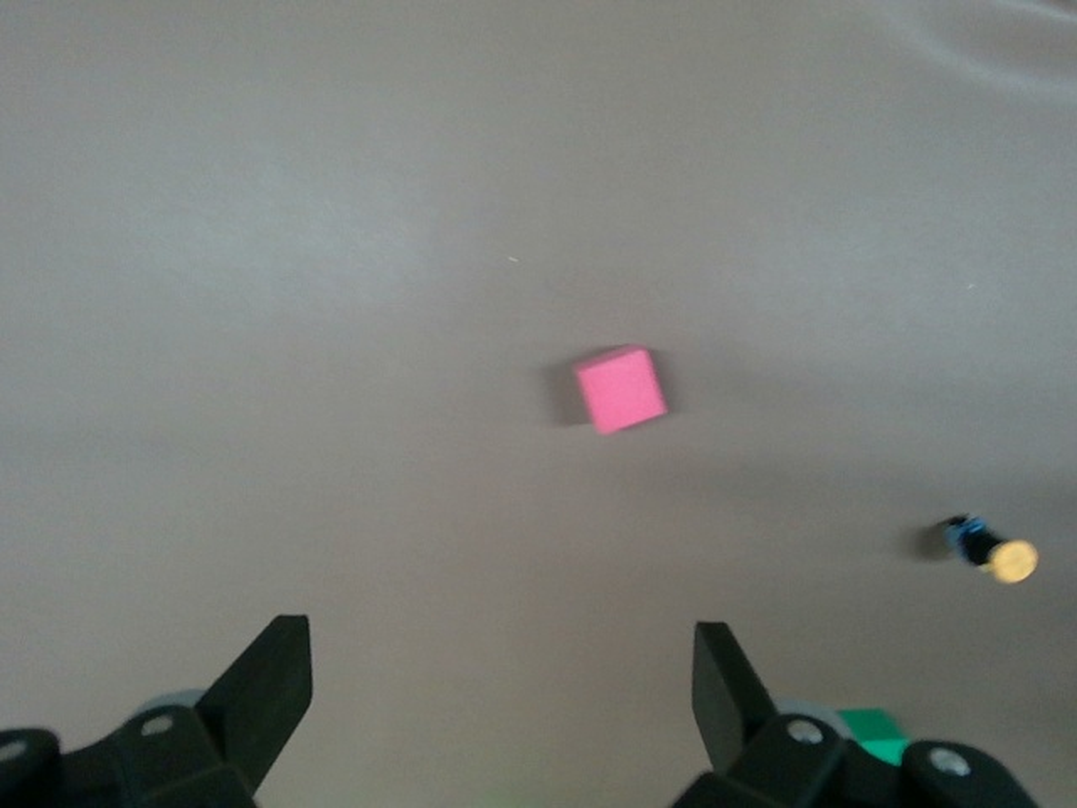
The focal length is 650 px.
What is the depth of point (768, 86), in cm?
57.8
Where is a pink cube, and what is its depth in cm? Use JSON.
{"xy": [618, 382], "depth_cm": 55.9}
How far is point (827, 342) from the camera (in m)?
0.618
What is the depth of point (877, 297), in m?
0.612
